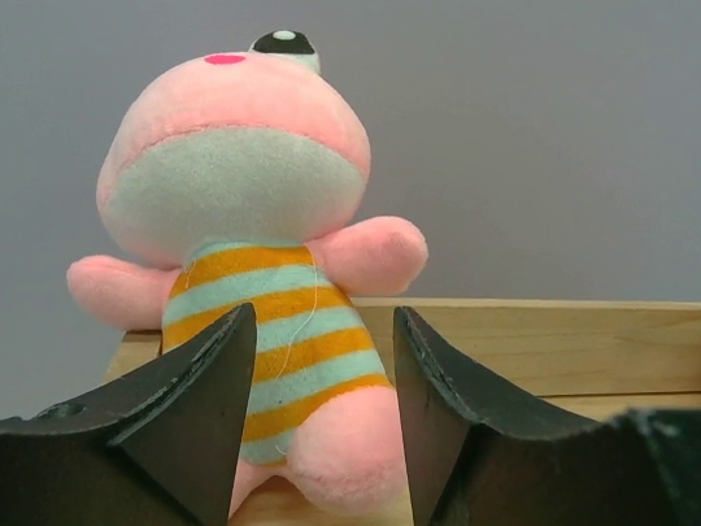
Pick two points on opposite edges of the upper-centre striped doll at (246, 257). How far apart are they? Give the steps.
Real size ≈ 16.7 cm
Endpoints: (142, 93), (398, 494)
Size in the image = √((398 - 142)² + (494 - 93)²) = 476 px
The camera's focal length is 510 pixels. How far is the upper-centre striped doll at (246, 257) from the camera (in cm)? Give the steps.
Depth = focal length · real size / size in the image = 510 · 16.7 / 476 = 17.9 cm
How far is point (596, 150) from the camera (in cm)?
35.8
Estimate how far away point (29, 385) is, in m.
0.343
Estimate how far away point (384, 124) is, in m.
0.333
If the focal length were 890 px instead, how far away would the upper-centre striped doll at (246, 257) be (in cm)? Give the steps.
Depth = focal length · real size / size in the image = 890 · 16.7 / 476 = 31.2 cm
